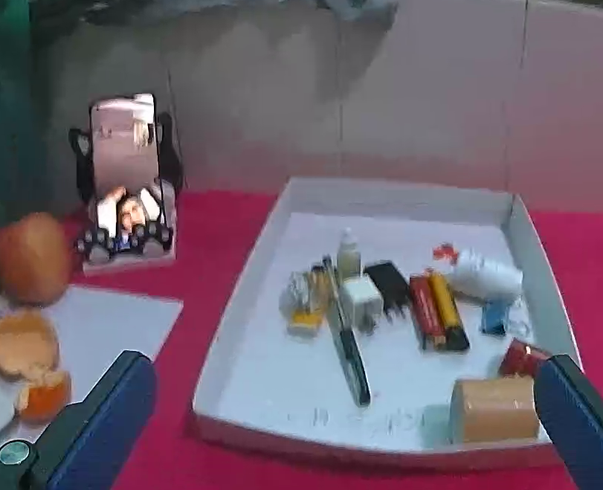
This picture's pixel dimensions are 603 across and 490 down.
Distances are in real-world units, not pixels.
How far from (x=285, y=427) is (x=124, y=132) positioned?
0.330 metres

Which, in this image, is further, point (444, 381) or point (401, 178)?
point (401, 178)

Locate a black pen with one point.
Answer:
[351, 351]

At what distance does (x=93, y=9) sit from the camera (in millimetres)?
442

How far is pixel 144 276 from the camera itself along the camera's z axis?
43.4 cm

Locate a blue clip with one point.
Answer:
(496,317)

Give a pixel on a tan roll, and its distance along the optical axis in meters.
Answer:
[496,410], 0.238 meters

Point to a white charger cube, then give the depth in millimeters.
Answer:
(360, 299), 354 millimeters

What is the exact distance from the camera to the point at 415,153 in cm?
49.9

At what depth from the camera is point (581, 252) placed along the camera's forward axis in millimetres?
429

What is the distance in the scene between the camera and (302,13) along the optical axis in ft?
1.424

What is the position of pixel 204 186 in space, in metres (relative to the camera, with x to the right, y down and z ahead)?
(-0.123, -0.073, 0.566)

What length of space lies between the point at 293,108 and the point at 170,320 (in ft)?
0.866

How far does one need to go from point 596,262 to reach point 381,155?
27.0cm

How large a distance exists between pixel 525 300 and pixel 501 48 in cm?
26.2

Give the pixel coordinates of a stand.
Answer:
(172, 162)

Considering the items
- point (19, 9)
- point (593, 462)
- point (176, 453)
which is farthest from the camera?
point (19, 9)

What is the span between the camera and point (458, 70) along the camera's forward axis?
439mm

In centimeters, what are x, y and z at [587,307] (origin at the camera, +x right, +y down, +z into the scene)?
(26.4, 6.0, 36.3)

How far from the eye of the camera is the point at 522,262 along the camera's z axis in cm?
41.2

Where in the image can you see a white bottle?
(488, 271)

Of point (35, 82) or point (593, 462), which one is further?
point (35, 82)

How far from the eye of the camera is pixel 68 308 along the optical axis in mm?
398
